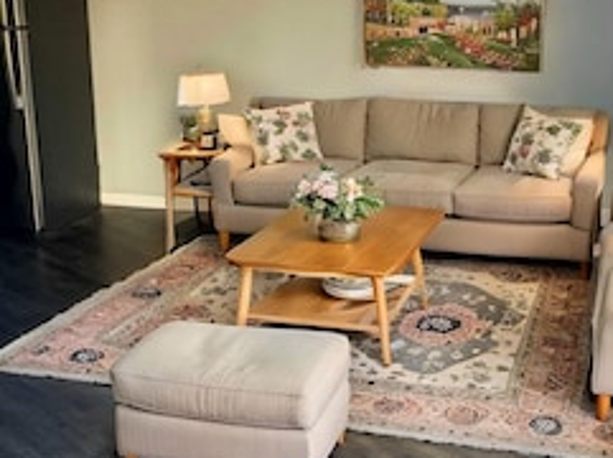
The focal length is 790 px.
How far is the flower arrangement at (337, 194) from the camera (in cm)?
324.8
